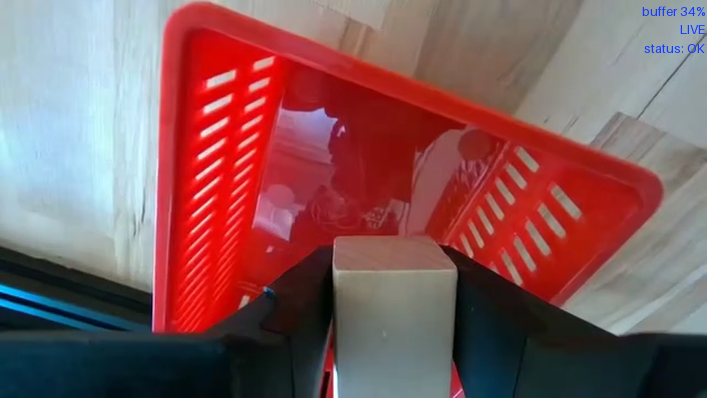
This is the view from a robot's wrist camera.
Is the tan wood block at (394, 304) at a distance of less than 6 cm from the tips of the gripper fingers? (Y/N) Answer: Y
